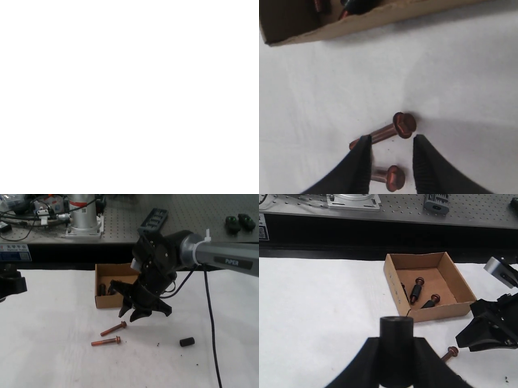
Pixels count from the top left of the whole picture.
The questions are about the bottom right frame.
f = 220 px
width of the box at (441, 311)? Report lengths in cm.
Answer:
15.7
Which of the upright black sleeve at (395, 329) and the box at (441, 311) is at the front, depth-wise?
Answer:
upright black sleeve
